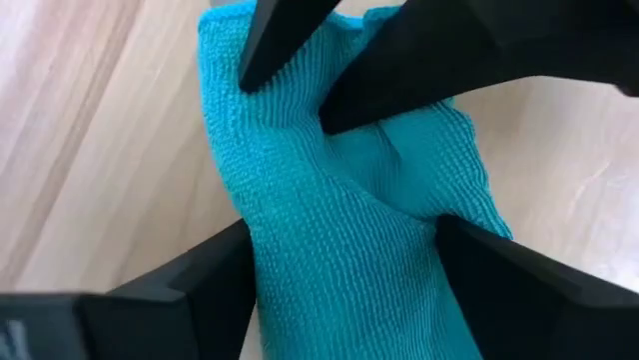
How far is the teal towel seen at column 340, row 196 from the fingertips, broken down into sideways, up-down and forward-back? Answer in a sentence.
To land the fingertips on the teal towel, translate the gripper 0.5 cm to the left, 2.0 cm up and 1.3 cm back.
